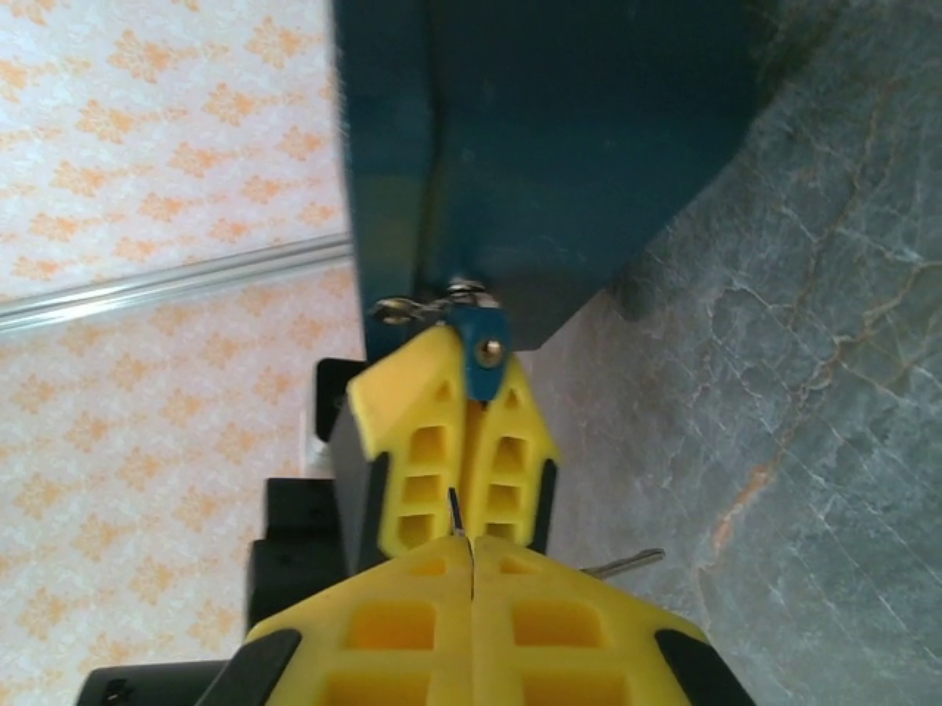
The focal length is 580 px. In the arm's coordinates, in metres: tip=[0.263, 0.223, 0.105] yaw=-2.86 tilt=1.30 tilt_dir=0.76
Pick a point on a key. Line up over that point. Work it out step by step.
Key: at (454, 511)
Spot straight below the gripper: (933, 416)
Error right in the picture ≈ -0.031 m
Error up in the picture ≈ -0.053 m
Picture right, in the arm's axes = (cos(yaw), sin(yaw)) = (cos(-2.86), sin(-2.86)) = (-0.961, -0.278)
Picture up, in the arm's axes = (-sin(yaw), cos(yaw)) = (0.278, -0.961)
Move = error right × picture right + error up × picture up = -0.031 × (-0.961, -0.278) + (-0.053) × (0.278, -0.961) = (0.015, 0.060) m
Target = tip + move = (0.263, 0.223) + (0.015, 0.060) = (0.278, 0.283) m
Distance to move = √(0.015² + 0.060²) = 0.062 m
Lined up already (within 0.02 m)? 0.062 ≥ 0.02, so no
